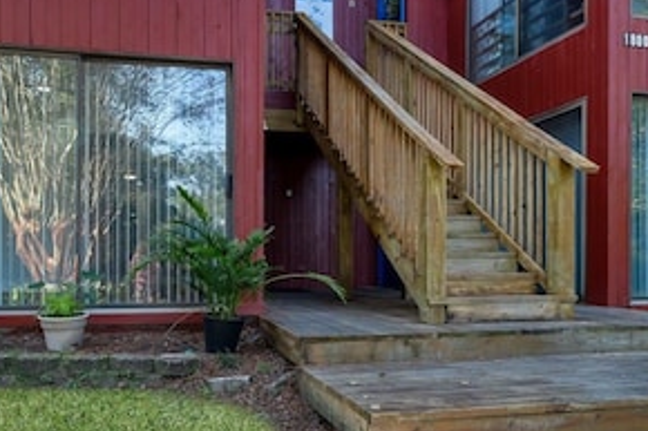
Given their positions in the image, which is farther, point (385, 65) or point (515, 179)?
point (385, 65)

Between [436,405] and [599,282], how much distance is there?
13.1 ft

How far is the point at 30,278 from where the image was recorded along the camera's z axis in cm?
476

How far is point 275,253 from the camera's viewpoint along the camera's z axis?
8375mm

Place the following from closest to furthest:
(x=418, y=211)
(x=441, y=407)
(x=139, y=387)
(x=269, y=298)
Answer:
(x=441, y=407), (x=139, y=387), (x=418, y=211), (x=269, y=298)

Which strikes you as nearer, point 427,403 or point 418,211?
point 427,403

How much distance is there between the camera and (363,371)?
11.0 ft

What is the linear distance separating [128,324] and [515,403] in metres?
3.07

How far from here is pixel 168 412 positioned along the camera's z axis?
3338mm

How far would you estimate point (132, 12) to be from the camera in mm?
5114

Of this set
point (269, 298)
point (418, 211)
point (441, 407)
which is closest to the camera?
point (441, 407)

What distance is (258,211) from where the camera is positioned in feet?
17.1

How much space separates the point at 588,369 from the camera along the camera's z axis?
3.44m

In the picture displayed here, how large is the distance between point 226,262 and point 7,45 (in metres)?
2.15

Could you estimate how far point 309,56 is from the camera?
7103 mm

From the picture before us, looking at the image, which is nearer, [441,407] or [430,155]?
[441,407]

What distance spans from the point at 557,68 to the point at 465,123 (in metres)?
1.57

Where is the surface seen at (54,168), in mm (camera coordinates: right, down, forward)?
(-1851, -310, 4884)

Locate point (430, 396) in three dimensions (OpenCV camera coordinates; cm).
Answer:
(41, 70, 273)

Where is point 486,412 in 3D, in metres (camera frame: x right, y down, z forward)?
(0.57, 0.70, 2.52)

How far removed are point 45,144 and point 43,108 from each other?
247mm

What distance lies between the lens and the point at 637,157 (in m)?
6.27

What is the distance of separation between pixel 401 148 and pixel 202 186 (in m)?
1.45
